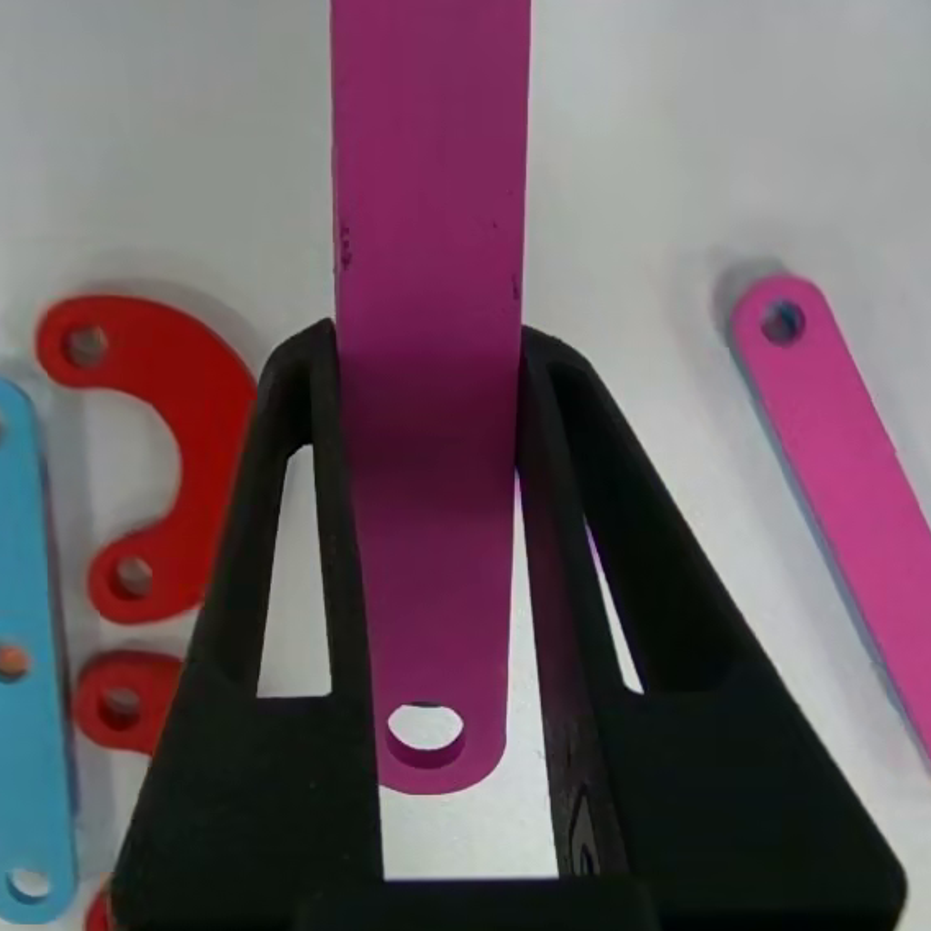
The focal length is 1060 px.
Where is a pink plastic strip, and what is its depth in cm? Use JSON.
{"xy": [810, 394], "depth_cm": 22.1}
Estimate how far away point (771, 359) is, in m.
0.221
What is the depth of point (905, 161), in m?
0.224
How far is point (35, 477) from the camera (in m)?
0.219
